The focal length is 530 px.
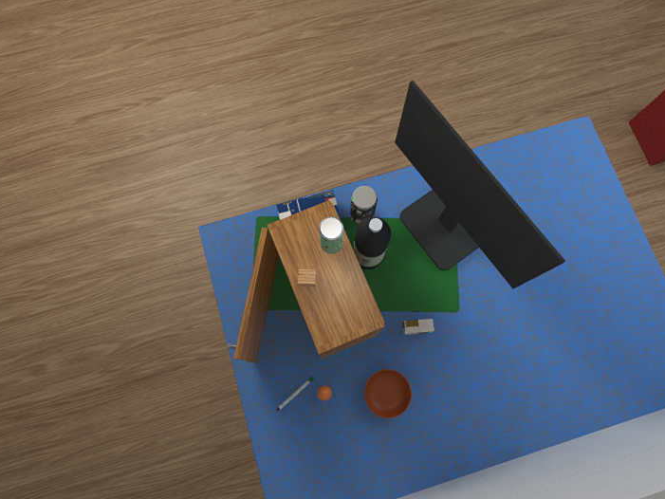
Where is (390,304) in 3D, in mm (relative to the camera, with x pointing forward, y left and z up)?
(1510, -165, -157)

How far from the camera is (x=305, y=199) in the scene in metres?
1.517

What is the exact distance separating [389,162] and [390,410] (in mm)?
1281

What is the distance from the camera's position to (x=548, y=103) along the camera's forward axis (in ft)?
8.123

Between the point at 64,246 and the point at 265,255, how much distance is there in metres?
1.423

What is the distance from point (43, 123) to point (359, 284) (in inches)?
77.73

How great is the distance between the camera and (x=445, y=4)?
2.610 m

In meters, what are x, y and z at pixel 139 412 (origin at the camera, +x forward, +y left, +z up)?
(2.154, 0.773, -0.653)

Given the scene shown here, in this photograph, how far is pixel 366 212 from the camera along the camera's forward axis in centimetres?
144.0

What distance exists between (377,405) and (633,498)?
26.12 inches

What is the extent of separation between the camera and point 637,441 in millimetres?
1218

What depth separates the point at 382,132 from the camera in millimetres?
2444

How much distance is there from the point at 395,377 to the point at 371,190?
0.513m

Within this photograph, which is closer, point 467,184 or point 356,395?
point 467,184

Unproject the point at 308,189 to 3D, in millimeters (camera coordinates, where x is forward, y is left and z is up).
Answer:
(2379, 106, 271)

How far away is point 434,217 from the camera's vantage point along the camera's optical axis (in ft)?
5.120

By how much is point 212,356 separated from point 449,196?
1295 mm

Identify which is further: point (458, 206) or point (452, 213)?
point (452, 213)

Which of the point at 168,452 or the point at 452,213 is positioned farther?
the point at 168,452

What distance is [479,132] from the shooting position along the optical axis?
2.442 m

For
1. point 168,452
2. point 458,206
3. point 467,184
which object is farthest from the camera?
point 168,452

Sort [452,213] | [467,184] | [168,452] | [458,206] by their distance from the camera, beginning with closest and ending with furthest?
[467,184] < [458,206] < [452,213] < [168,452]

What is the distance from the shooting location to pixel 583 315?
1502 millimetres
